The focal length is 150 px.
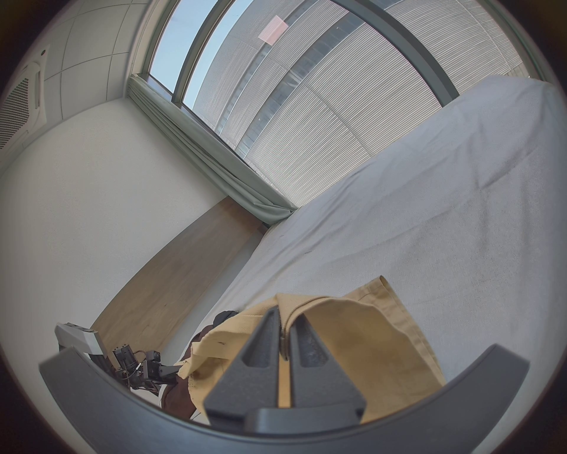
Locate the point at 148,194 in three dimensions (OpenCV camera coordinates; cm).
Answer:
(-101.0, -24.8, 90.9)

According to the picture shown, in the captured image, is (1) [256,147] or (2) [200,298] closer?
(2) [200,298]

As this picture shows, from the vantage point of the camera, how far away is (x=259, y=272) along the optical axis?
0.688m

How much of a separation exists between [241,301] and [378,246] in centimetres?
53.5

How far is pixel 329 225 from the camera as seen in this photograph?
537mm

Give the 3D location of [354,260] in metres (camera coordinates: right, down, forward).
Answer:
(0.154, 0.071, 0.307)

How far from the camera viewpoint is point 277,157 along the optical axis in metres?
1.080

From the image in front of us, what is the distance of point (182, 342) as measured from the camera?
649 millimetres

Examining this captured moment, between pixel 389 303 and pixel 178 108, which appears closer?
pixel 389 303

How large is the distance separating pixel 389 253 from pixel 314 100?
0.985m

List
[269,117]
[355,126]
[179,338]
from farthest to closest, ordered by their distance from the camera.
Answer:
[269,117]
[355,126]
[179,338]

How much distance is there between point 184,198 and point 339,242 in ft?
3.903

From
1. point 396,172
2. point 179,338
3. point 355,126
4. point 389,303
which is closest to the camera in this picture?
point 389,303

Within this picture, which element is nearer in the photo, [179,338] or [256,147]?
[179,338]

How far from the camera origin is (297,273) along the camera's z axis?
44.8 cm

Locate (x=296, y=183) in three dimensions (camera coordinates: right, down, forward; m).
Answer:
(0.106, -0.333, 1.145)

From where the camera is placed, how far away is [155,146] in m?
1.076

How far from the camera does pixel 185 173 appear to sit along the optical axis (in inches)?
46.18

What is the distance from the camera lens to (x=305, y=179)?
3.601 ft

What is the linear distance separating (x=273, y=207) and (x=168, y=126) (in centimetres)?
121.9

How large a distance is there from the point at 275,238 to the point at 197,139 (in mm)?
1021

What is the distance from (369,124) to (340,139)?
20.6 cm

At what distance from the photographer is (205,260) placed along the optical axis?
0.961 m
